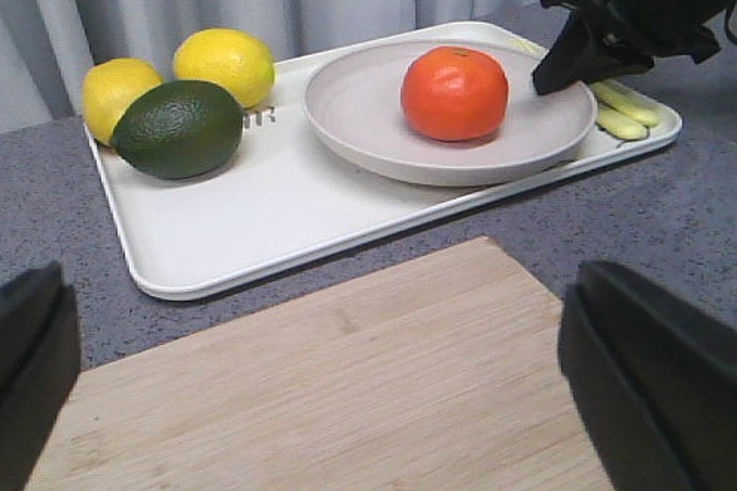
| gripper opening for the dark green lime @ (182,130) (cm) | 8 |
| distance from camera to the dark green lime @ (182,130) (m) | 0.46 |
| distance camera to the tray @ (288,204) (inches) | 18 |
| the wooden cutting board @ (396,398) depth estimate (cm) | 30 |
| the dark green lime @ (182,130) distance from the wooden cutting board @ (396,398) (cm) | 23 |
